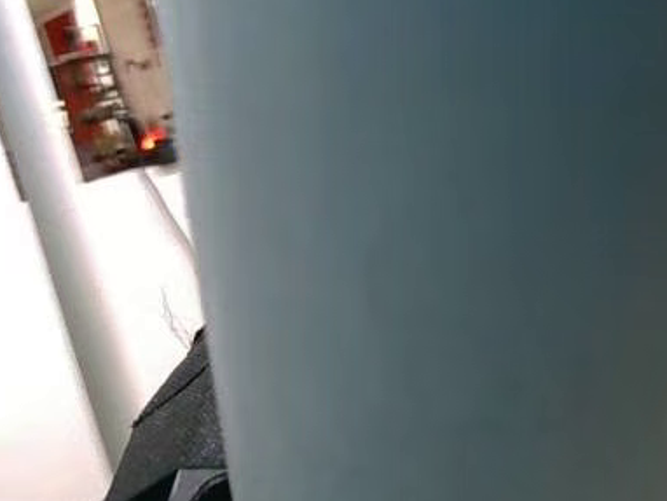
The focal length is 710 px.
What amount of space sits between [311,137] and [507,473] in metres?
0.03

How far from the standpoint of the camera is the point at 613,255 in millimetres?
43

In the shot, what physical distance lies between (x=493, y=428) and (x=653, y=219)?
0.02m

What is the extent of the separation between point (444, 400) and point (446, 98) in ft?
0.07

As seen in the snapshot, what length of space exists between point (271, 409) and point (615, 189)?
1.24 inches

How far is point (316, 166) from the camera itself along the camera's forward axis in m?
0.04

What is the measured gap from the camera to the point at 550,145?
0.130 feet

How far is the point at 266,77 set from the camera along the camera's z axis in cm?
4.3

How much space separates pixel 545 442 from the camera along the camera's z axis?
5.1 centimetres

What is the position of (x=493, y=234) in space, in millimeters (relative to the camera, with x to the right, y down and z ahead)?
(10, -1, 43)

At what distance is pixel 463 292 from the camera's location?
4.5 centimetres

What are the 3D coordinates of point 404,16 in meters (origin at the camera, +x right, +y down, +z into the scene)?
(0.004, -0.013, 0.038)

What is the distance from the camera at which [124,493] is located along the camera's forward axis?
6.7cm

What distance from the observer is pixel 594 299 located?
0.147 ft

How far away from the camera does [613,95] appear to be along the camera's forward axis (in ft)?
0.12

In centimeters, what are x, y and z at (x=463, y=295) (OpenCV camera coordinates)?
(0.8, 0.3, 4.5)

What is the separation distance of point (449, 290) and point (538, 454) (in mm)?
15
